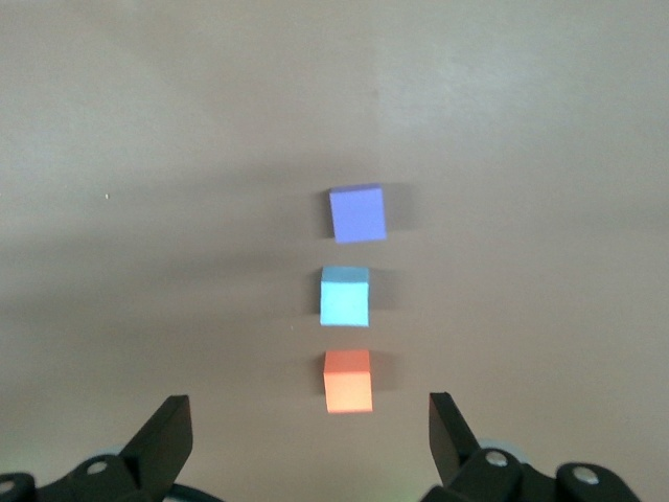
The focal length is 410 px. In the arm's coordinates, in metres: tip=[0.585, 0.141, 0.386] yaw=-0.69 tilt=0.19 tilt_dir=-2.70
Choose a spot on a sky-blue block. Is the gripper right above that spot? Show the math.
Sky-blue block: pixel (345, 284)
Where the gripper would land: (347, 223)
Gap right in the image ≈ -0.002 m
Gap up in the image ≈ -0.076 m
Image right, in the arm's axes = (cos(yaw), sin(yaw)) = (cos(-0.69), sin(-0.69)) = (0.771, -0.637)
Image up, in the arm's axes = (-sin(yaw), cos(yaw)) = (0.637, 0.771)
Move = gap right · image right + gap up · image up = -0.002 · (0.771, -0.637) + (-0.076) · (0.637, 0.771) = (-0.050, -0.057) m
New position = tip + move = (0.585, 0.141) + (-0.050, -0.057) = (0.535, 0.084) m
Distance to move = √((-0.050)² + (-0.057)²) = 0.076 m
Lined up (within 0.02 m)? 0.076 ≥ 0.02, so no
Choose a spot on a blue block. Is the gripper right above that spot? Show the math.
Blue block: pixel (359, 220)
Where the gripper would land: (347, 223)
Gap right in the image ≈ 0.014 m
Gap up in the image ≈ 0.005 m
Image right, in the arm's axes = (cos(yaw), sin(yaw)) = (cos(-0.69), sin(-0.69)) = (0.771, -0.637)
Image up, in the arm's axes = (-sin(yaw), cos(yaw)) = (0.637, 0.771)
Move = gap right · image right + gap up · image up = 0.014 · (0.771, -0.637) + 0.005 · (0.637, 0.771) = (0.014, -0.005) m
New position = tip + move = (0.585, 0.141) + (0.014, -0.005) = (0.599, 0.136) m
Distance to move = √(0.014² + (-0.005)²) = 0.015 m
Lined up (within 0.02 m)? 0.015 < 0.02, so yes
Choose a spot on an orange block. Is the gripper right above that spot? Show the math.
Orange block: pixel (347, 375)
Where the gripper would land: (347, 223)
Gap right in the image ≈ -0.001 m
Gap up in the image ≈ -0.209 m
Image right, in the arm's axes = (cos(yaw), sin(yaw)) = (cos(-0.69), sin(-0.69)) = (0.771, -0.637)
Image up, in the arm's axes = (-sin(yaw), cos(yaw)) = (0.637, 0.771)
Move = gap right · image right + gap up · image up = -0.001 · (0.771, -0.637) + (-0.209) · (0.637, 0.771) = (-0.134, -0.161) m
New position = tip + move = (0.585, 0.141) + (-0.134, -0.161) = (0.451, -0.020) m
Distance to move = √((-0.134)² + (-0.161)²) = 0.209 m
Lined up (within 0.02 m)? 0.209 ≥ 0.02, so no
